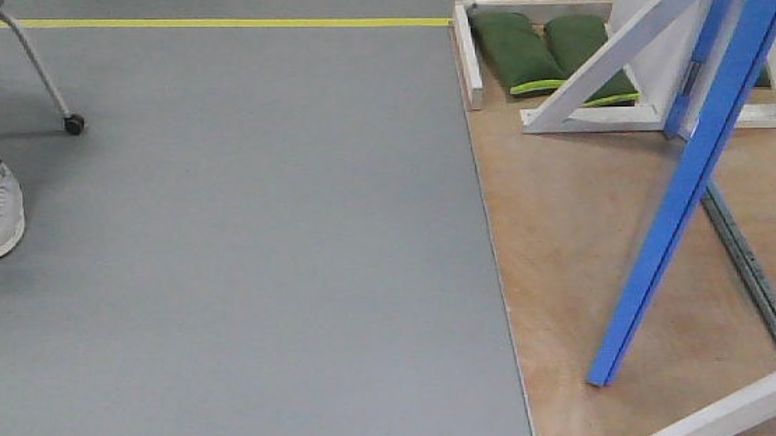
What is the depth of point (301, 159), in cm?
202.2
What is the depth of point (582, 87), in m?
1.980
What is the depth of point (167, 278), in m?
1.742
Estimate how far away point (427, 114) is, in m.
2.217
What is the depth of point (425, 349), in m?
1.589
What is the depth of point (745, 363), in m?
1.513
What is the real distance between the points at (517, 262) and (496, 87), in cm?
77.6
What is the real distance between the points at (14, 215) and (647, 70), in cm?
185.8
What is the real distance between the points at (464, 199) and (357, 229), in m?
0.317
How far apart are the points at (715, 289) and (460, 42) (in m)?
1.192
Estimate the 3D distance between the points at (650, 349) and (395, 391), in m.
0.589
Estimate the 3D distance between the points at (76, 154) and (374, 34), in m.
1.128
